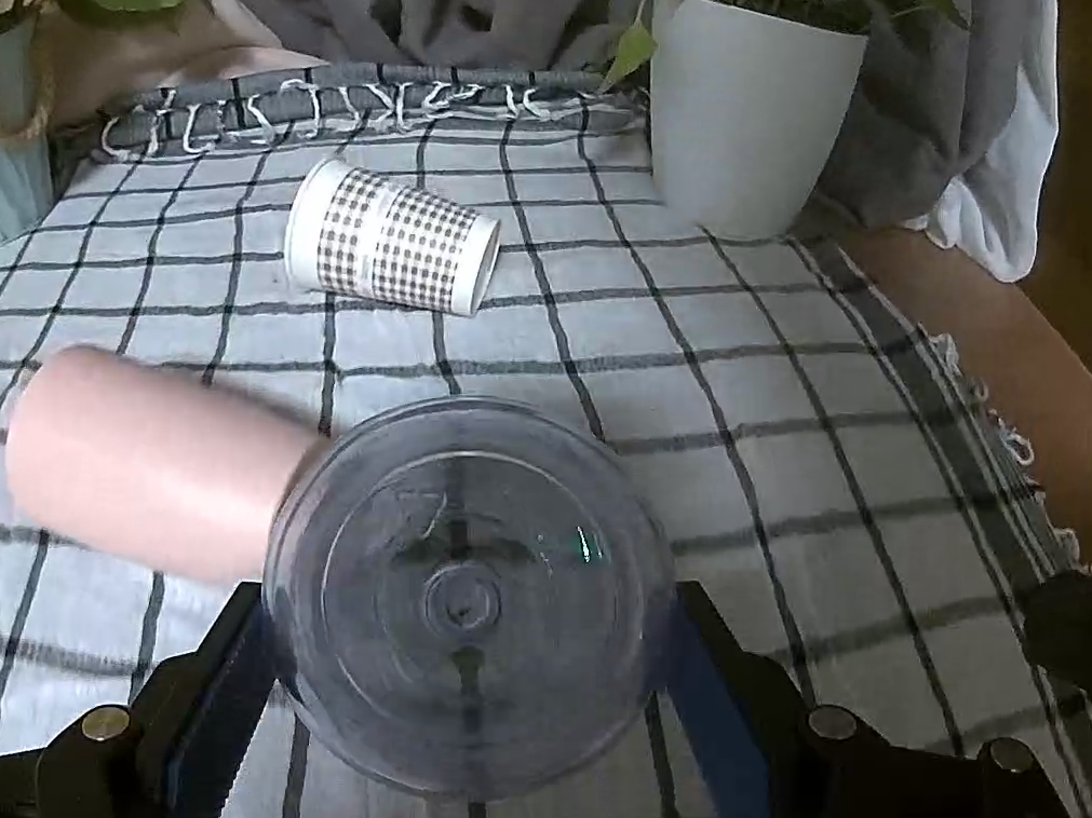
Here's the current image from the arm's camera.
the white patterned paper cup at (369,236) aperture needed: 5.8 centimetres
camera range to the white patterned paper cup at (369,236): 30.0 centimetres
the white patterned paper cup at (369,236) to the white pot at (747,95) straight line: 23.2 centimetres
